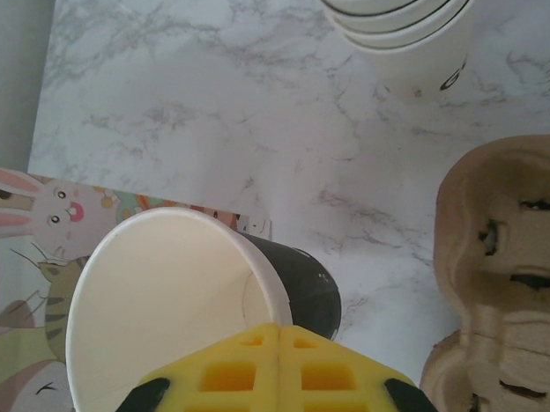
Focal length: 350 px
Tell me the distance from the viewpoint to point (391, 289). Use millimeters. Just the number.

282

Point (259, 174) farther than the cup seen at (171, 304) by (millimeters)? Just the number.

204

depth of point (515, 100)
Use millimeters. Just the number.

258

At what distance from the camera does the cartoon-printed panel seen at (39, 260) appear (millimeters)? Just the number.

155

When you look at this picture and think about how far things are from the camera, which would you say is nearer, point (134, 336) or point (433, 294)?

point (134, 336)

